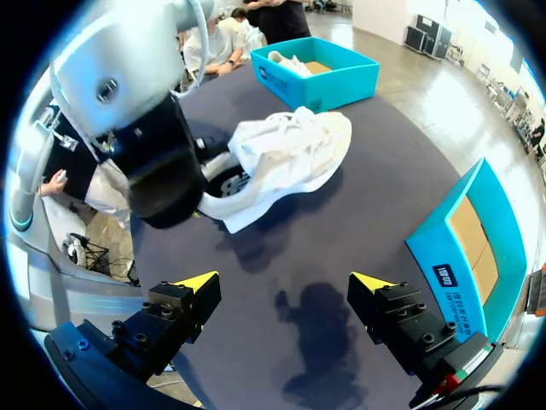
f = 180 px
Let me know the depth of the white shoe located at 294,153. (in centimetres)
Somewhere near 22.8 centimetres.

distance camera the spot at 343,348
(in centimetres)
Depth: 26.2 centimetres.

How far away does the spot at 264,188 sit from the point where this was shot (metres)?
Around 0.231 metres.

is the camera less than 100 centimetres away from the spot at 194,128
Yep

